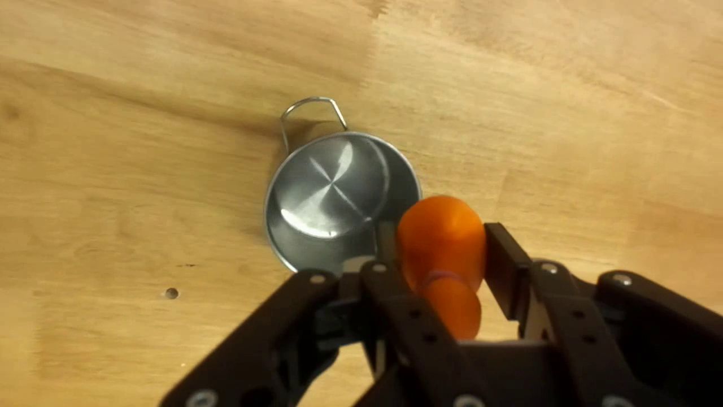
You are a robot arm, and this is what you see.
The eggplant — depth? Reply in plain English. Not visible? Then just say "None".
None
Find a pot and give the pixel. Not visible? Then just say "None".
(333, 194)
